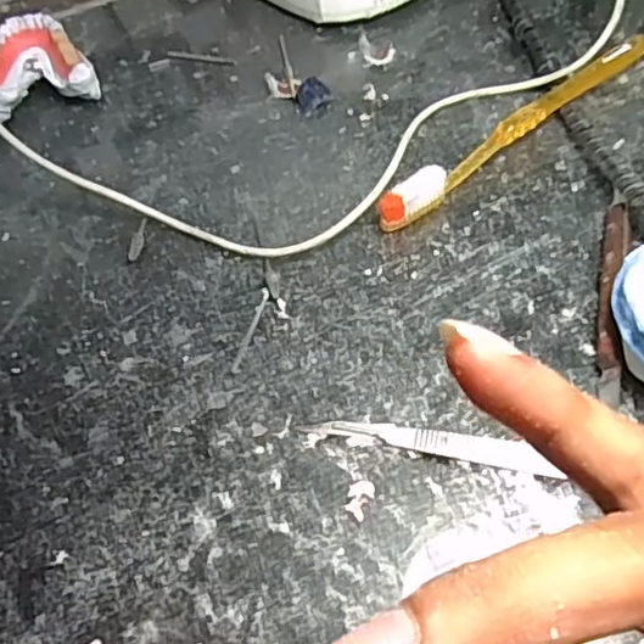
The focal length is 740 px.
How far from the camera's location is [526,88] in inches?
15.57

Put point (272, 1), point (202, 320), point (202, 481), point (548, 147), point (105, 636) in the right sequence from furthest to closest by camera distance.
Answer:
1. point (272, 1)
2. point (548, 147)
3. point (202, 320)
4. point (202, 481)
5. point (105, 636)

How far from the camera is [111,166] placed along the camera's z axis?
38.8 centimetres

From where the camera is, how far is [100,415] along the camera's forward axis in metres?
0.305

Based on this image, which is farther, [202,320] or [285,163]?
[285,163]

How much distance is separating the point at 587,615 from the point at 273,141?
32.6cm

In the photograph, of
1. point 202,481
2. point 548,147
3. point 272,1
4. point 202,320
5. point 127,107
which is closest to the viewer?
point 202,481

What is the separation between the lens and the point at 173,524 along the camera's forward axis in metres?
0.277

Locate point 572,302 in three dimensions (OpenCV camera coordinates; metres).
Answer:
(0.110, -0.009, 0.319)

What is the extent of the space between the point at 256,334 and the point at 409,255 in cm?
8.0

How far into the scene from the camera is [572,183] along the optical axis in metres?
0.359

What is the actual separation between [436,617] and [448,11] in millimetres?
421

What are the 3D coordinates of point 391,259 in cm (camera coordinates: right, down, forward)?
(3.2, -2.9, 34.0)

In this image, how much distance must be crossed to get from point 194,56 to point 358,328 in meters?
0.219

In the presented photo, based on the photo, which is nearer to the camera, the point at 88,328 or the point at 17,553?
the point at 17,553

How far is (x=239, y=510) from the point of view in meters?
0.278

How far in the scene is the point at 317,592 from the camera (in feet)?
0.851

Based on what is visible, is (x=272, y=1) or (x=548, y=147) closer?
(x=548, y=147)

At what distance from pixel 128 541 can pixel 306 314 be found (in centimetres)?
11.7

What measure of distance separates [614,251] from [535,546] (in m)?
0.243

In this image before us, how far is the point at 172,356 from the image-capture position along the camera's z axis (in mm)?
320

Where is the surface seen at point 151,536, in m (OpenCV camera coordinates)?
(-0.063, 0.079, 0.275)

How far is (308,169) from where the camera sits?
1.243 ft
